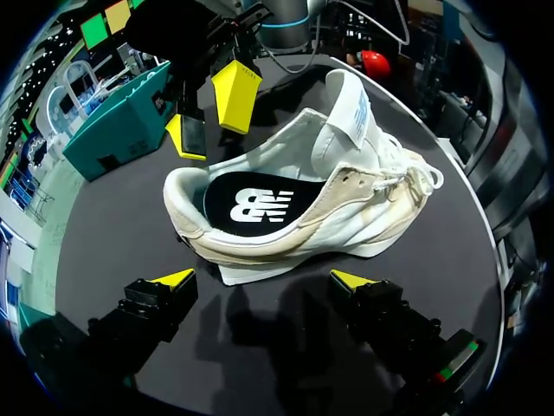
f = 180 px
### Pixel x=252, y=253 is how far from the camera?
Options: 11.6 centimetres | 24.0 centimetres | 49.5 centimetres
11.6 centimetres

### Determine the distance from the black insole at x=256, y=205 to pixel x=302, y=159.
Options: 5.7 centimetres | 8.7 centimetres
5.7 centimetres

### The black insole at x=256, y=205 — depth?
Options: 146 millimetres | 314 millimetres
146 millimetres

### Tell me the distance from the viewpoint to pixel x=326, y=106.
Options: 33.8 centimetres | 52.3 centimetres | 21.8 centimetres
33.8 centimetres

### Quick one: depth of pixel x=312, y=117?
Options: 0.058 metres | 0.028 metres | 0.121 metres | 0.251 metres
0.121 metres

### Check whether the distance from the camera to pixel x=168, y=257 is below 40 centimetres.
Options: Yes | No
Yes

